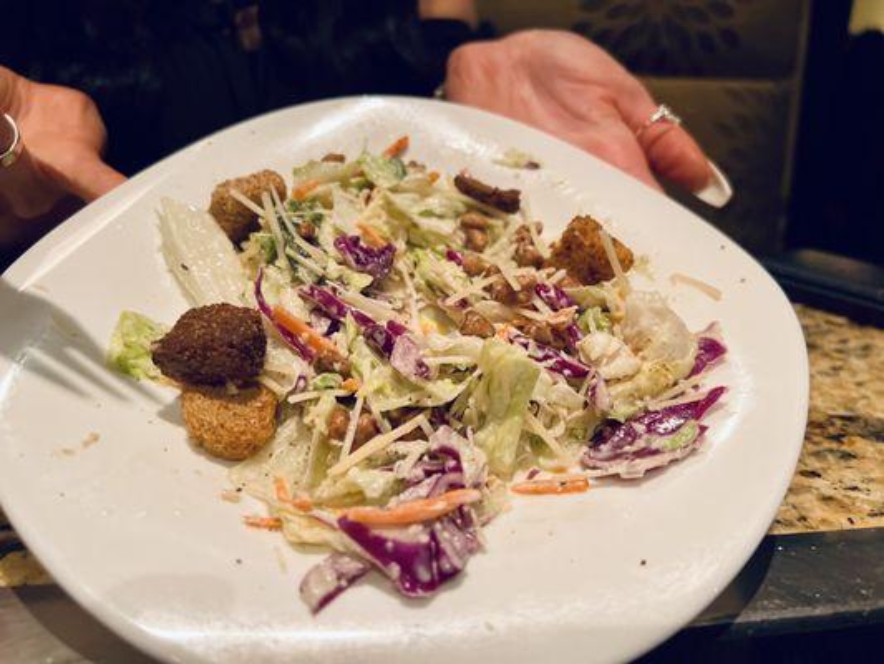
Tip to tip, the shredded cheese at pixel x=375, y=445 measures about 0.039 metres.
Along the camera's viewing axis, the shredded cheese at pixel x=375, y=445 is 0.469 metres out.
Measured along its longest side, the chopped lettuce at pixel x=503, y=402 is about 0.047 metres.
To fit around the shredded carrot at pixel x=415, y=508, the fingers should spread 0.007 metres.
Based on the photo, the length of the salad at pixel x=412, y=357 is estimated at 0.229 metres.
